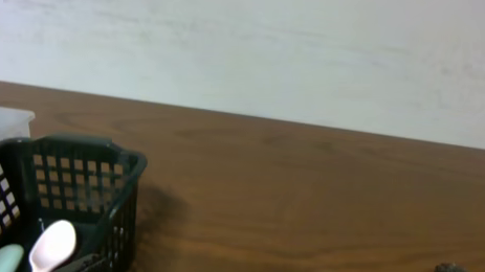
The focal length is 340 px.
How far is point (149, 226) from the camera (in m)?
0.346
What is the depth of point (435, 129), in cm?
60.9
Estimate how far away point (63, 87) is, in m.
0.588
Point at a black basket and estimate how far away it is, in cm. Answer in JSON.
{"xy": [31, 238], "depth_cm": 30.6}
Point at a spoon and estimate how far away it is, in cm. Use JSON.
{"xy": [52, 249], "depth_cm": 28.9}
